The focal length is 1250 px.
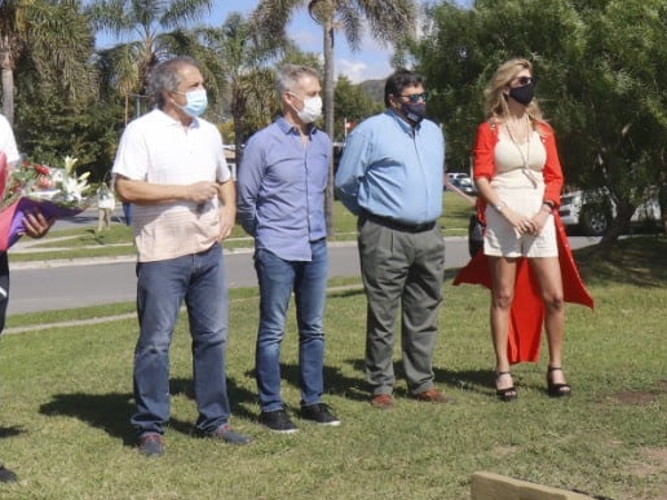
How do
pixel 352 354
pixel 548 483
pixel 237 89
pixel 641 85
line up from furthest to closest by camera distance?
pixel 237 89 > pixel 641 85 > pixel 352 354 > pixel 548 483

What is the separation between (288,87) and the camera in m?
6.84

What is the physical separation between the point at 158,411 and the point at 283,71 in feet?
6.42

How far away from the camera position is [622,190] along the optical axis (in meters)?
15.8

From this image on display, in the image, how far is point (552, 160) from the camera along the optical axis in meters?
7.44

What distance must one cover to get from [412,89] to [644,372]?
100 inches

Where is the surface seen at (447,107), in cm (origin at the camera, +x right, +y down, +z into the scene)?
(149, -185, 1619)

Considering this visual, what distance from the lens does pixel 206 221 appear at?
629cm

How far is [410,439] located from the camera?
6.32m

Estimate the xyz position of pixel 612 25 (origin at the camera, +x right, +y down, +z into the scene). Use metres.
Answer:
(3.28, -2.65, 14.43)

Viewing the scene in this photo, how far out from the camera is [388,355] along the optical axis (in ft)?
24.3

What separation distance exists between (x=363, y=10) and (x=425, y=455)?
82.3 ft

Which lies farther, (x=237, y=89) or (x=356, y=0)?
(x=237, y=89)

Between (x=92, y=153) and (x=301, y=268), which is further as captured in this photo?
(x=92, y=153)

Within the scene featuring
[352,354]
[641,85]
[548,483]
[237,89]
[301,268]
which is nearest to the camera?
[548,483]

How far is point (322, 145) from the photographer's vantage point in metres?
6.87

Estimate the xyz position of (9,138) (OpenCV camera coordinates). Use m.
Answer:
(-1.43, -0.50, 5.81)

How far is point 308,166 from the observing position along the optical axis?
22.5 ft

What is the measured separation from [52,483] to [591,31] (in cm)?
1055

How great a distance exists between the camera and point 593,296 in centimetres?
1419

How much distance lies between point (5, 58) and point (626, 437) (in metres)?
30.8

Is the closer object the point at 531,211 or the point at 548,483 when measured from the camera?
the point at 548,483

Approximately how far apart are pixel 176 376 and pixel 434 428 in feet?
8.23
